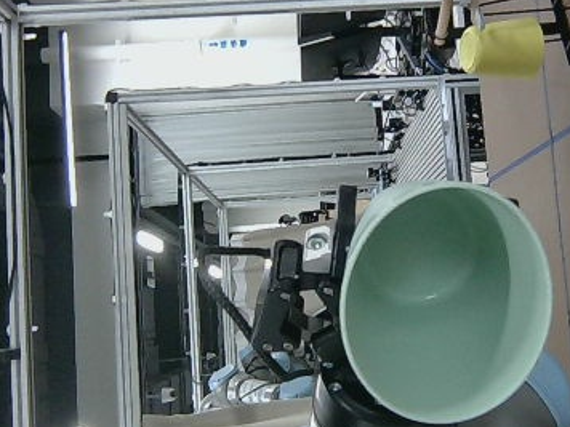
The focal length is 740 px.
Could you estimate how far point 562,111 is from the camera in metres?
0.999

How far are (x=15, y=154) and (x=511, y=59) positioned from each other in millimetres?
974

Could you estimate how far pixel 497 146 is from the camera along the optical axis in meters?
1.363

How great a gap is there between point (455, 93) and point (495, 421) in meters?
1.712

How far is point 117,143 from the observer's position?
216.0cm

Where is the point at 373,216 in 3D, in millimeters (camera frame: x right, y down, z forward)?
(32, 1, 266)

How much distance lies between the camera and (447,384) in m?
0.315

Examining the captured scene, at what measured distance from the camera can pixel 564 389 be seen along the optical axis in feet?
1.771

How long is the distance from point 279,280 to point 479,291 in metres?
0.098

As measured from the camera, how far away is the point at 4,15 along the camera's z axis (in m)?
1.449

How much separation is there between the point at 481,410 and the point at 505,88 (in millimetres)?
1081

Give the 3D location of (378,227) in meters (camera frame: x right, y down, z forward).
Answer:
(0.044, 0.007, 0.347)

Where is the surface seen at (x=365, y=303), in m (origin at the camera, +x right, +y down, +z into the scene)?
(0.038, 0.042, 0.343)

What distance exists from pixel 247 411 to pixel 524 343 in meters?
1.795

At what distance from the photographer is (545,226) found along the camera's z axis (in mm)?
1108

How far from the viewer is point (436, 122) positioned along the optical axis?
218.5cm

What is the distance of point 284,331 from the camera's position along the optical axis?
40.5 centimetres
